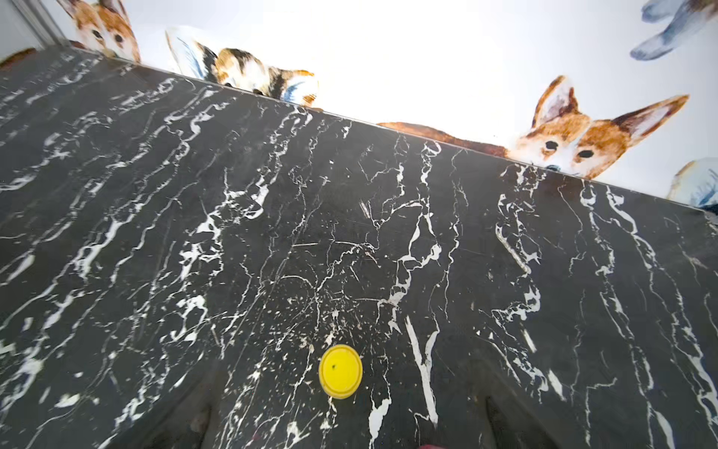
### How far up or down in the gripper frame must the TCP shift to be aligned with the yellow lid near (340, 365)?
down 8.3 centimetres

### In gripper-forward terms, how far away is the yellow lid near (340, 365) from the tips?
about 6.3 centimetres

